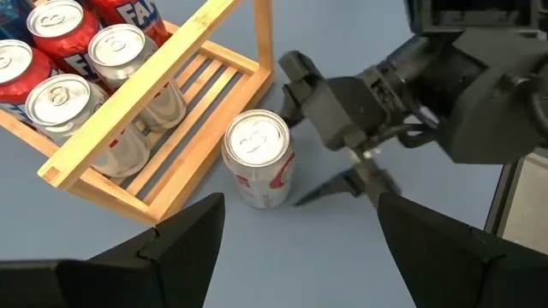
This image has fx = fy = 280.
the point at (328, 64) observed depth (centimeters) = 41.9
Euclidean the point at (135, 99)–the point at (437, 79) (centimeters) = 21.5
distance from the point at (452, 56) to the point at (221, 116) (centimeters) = 24.8
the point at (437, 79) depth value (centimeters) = 19.8
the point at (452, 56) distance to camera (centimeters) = 19.2
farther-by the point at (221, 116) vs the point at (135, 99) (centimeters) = 15.3
